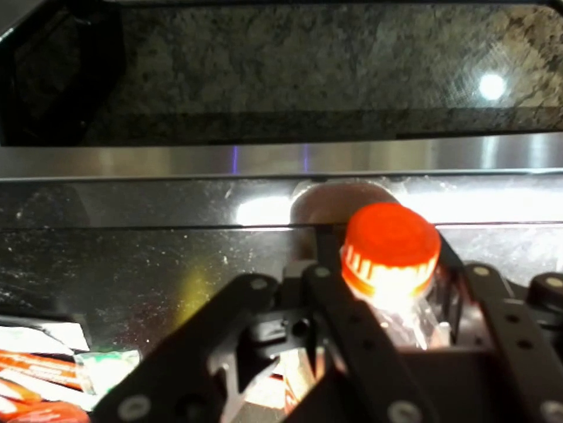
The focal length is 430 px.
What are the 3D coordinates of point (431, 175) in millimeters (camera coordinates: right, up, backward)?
(62, 15, -175)

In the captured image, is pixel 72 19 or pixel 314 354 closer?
pixel 314 354

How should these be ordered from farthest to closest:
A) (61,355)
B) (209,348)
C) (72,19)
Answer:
(72,19), (61,355), (209,348)

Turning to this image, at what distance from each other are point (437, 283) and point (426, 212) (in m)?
0.05

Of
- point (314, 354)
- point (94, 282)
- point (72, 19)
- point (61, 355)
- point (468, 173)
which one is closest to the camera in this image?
point (314, 354)

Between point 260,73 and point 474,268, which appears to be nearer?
point 474,268

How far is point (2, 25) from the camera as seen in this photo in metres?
0.22

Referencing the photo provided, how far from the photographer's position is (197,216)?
19.3cm

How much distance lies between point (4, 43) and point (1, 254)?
101 millimetres

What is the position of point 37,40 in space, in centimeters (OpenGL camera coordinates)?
(-14.2, 10.0, -25.9)

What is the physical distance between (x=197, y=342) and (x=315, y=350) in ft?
0.12

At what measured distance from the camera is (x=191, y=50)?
36.5 cm

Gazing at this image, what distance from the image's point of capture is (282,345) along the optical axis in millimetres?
120

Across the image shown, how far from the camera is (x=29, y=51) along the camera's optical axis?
0.814ft

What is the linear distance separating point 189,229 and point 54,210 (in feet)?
0.19

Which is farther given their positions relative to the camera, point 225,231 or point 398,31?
point 398,31

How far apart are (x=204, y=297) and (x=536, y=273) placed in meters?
0.17

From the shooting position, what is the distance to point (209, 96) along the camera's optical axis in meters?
0.35

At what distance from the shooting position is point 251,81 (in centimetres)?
35.3

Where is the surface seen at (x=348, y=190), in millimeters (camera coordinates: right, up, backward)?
(28, 9, -181)

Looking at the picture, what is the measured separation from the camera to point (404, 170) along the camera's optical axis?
0.18m

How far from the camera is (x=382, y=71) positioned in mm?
359

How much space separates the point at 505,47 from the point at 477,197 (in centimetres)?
24.7
